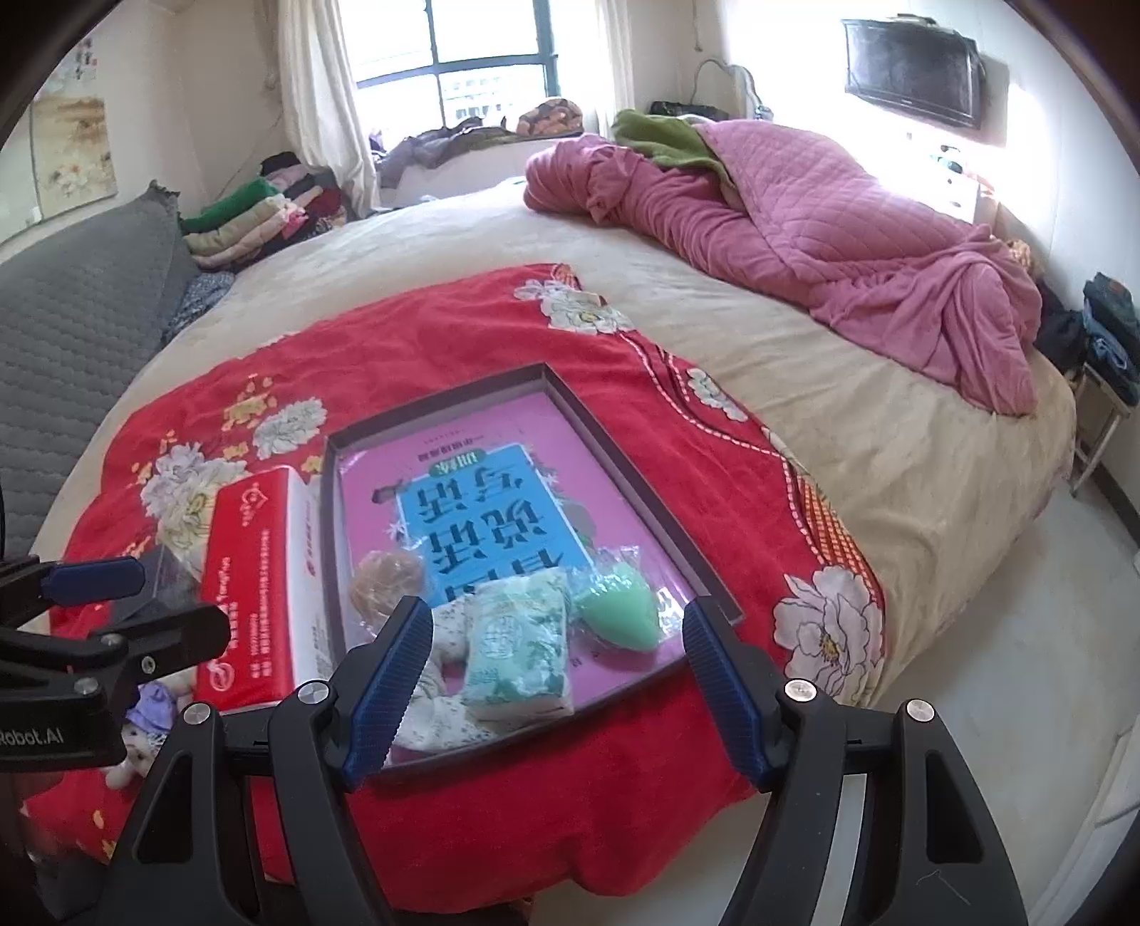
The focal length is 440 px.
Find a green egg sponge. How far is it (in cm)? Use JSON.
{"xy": [619, 602], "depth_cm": 23.0}
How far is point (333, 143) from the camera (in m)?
1.669
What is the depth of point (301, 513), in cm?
26.3
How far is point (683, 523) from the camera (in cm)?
29.0
